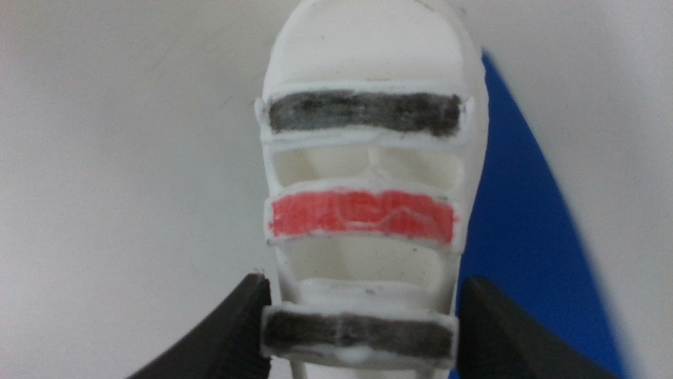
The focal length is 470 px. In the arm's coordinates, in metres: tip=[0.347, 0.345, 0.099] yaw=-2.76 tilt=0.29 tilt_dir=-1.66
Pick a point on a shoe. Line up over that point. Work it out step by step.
Shoe: pixel (362, 190)
Spot straight below the gripper: (358, 320)
Offset right in the picture ≈ -0.004 m
Offset up in the picture ≈ 0.034 m
Picture right, in the arm's axes = (cos(yaw), sin(yaw)) = (cos(-2.76), sin(-2.76)) = (-0.928, -0.372)
Picture up, in the arm's axes = (-sin(yaw), cos(yaw)) = (0.372, -0.928)
Move = offset right * picture right + offset up * picture up = -0.004 * (-0.928, -0.372) + 0.034 * (0.372, -0.928) = (0.016, -0.030) m
Target = tip + move = (0.347, 0.345) + (0.016, -0.030) = (0.363, 0.315) m
Distance to move = sqrt(0.016^2 + (-0.030)^2) = 0.034 m
Lined up already (within 0.02 m)? 0.034 >= 0.02, so no
